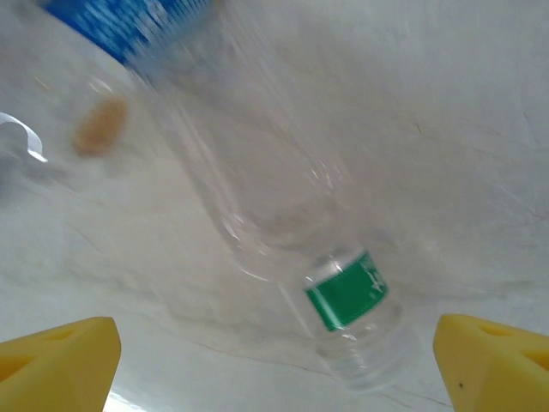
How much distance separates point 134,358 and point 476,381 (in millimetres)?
161

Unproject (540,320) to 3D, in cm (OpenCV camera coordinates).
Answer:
(13.1, 5.5, 16.2)

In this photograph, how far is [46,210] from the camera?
189 millimetres

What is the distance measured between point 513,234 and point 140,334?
0.20m

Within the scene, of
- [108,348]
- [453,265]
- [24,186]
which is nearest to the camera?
[108,348]

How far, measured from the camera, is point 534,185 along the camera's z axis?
16.8 centimetres

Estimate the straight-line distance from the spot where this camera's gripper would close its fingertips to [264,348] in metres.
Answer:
0.09

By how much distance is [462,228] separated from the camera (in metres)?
0.17

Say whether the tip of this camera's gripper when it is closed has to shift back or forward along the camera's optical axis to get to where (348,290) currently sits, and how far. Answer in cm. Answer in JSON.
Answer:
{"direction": "forward", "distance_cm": 3.4}

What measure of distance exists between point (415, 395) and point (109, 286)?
167 mm

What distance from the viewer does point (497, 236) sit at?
0.17m

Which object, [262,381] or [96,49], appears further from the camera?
[96,49]

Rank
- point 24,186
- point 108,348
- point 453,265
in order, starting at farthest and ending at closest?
point 24,186, point 453,265, point 108,348

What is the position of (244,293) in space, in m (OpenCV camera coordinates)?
(-0.014, 0.045, 0.175)

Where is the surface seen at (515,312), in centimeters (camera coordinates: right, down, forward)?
(12.0, 5.1, 16.4)

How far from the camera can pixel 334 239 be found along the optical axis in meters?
0.17

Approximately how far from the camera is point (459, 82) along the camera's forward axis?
0.18 m

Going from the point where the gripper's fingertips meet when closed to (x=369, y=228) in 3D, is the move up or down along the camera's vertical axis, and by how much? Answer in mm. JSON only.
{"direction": "up", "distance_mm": 24}

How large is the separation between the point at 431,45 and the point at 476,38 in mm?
24

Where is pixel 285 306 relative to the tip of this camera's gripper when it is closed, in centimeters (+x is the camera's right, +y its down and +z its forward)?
(0.6, 1.6, 8.0)

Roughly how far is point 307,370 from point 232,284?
0.06 meters

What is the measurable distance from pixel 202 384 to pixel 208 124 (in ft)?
0.45

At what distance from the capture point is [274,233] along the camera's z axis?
177 mm

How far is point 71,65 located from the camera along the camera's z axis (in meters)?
0.20

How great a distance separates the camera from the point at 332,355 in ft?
0.55

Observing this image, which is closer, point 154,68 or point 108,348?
point 108,348

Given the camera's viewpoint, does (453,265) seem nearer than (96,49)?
Yes
